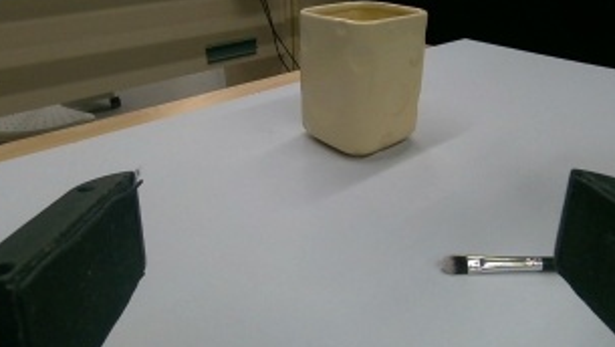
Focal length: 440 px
1. Measure how far the spot at <363, 168> and the spot at <91, 218> are from each other. In meters, please. Reply in plain English.
I get 0.285 m.
2. Depth estimate for the spot at <353, 233>, please. In meters, please. Reply in plain English.
0.276 m from the camera.
3. How far does the camera sit from the spot at <91, 218> in meters? Reply in plain English.
That's 0.073 m.
4. Is the spot at <77, 327> out past 0.03 m from the camera?
yep
